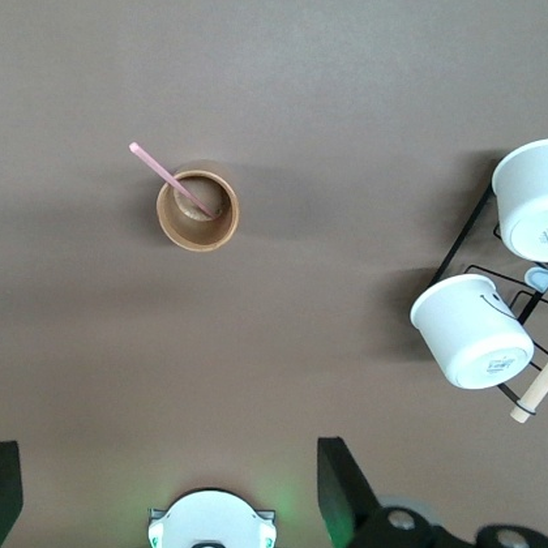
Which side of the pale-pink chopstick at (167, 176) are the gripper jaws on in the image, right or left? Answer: Right
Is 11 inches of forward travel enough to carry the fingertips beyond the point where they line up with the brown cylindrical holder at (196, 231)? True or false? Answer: False
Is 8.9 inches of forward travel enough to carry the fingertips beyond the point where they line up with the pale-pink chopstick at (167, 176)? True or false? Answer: False
